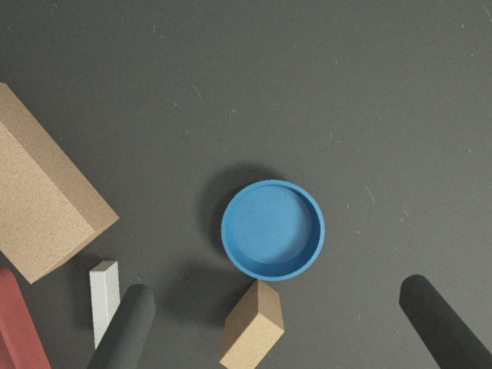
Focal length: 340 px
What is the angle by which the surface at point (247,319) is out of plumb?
Approx. 1°.

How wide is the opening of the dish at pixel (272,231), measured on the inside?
Approx. 90 mm.

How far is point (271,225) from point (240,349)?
Approx. 117 mm.

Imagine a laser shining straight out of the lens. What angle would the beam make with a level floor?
Approx. 83°.

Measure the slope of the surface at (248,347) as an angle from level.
Approx. 0°.

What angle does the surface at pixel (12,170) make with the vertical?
Approx. 90°.

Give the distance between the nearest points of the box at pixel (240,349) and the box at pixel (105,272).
Approx. 113 mm.

